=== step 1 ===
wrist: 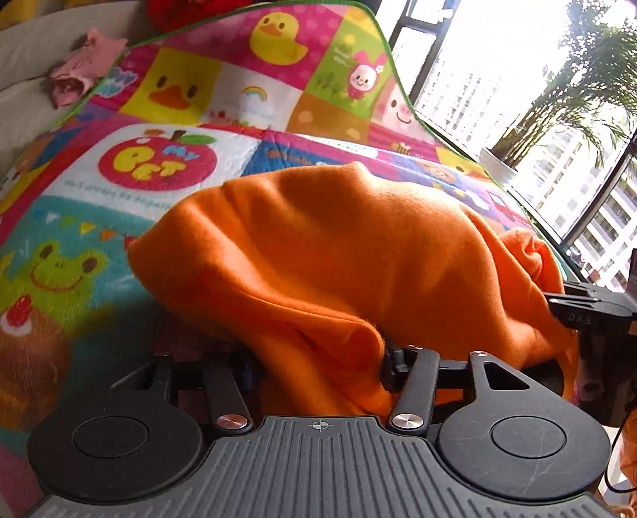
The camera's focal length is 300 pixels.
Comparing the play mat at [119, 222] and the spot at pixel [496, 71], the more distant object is the spot at pixel [496, 71].
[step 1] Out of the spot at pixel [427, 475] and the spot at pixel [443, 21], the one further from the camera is the spot at pixel [443, 21].
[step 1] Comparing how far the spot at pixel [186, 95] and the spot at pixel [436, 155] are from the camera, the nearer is the spot at pixel [186, 95].
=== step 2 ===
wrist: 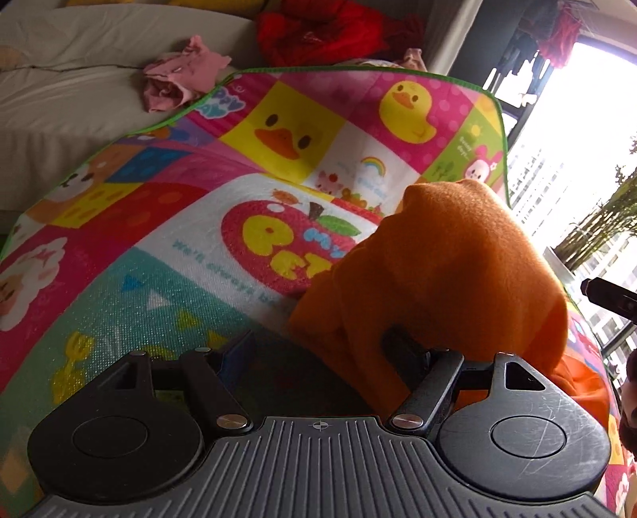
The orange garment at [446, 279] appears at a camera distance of 11.7 centimeters.
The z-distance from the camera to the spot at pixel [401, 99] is 49.4 centimeters.
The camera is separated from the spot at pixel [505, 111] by 237.4 centimeters.
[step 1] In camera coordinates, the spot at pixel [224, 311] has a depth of 10.4 centimeters.
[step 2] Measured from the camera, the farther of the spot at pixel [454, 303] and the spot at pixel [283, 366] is the spot at pixel [283, 366].
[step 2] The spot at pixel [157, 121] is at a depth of 50.9 centimeters.
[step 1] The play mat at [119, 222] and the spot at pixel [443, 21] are 324.0 centimeters apart.
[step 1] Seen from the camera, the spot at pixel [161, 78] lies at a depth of 51.6 centimeters.
